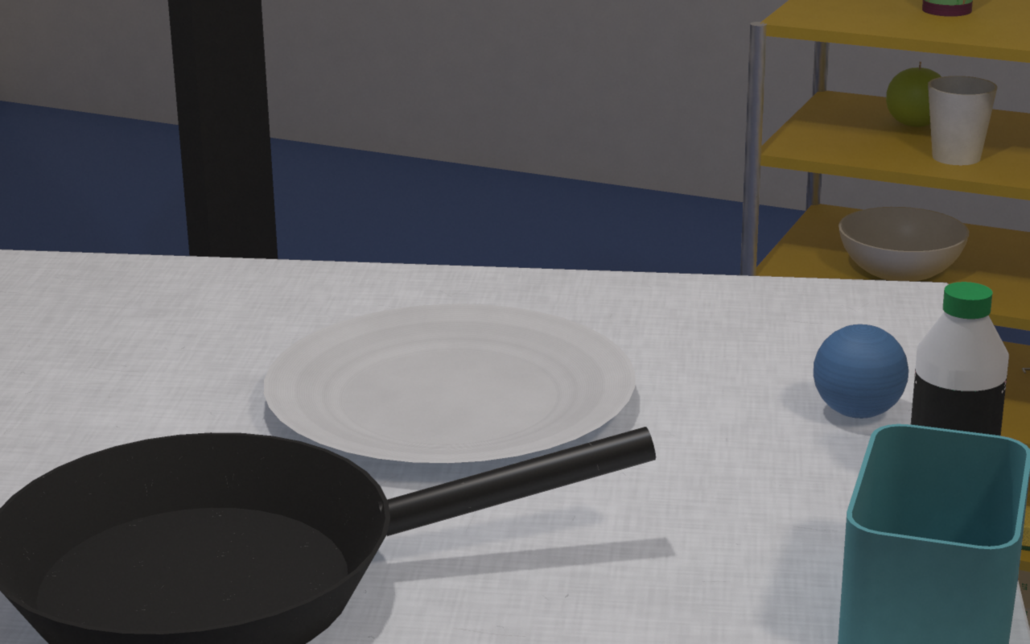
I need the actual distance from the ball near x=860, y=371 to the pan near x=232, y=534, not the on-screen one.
Approximately 0.44 m
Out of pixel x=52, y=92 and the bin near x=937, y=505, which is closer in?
The bin near x=937, y=505
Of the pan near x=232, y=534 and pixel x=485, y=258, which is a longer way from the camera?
Pixel x=485, y=258
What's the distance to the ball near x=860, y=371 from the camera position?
Approximately 1.31 m
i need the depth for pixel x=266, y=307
Approximately 1.55 m
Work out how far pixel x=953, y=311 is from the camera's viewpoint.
Approximately 1.20 m
